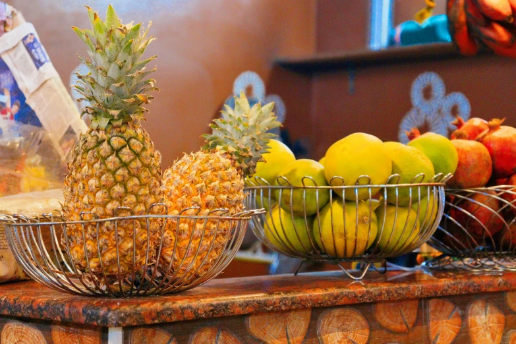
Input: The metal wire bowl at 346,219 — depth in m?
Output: Somewhere near 1.152 m.
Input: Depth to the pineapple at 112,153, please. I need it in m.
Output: 0.970 m from the camera.
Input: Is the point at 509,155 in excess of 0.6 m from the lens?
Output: Yes.
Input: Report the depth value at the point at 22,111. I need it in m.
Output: It's about 1.249 m away.
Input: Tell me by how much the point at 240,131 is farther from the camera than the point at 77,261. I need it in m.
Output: Approximately 0.168 m.
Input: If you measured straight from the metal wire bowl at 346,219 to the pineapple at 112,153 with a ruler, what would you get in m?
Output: Around 0.340 m.
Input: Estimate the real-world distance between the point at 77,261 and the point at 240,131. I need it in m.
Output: 0.287 m or so.
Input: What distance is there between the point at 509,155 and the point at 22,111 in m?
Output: About 0.707 m, straight-line.
